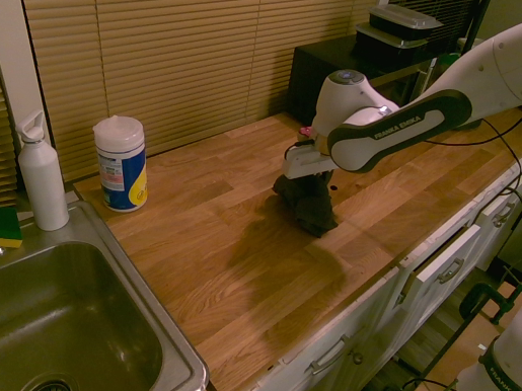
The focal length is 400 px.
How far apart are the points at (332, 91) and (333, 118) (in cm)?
5.6
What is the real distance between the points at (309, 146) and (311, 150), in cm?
1.0
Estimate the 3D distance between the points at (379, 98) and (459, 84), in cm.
18.9
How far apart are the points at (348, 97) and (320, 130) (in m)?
0.10
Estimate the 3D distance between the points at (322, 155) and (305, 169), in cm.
5.2
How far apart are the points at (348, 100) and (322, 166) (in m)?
0.20
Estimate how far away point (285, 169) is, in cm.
91.7
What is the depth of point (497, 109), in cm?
59.1
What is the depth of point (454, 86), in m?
0.59
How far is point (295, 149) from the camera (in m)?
0.88
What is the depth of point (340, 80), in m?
0.78
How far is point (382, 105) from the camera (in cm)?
76.4
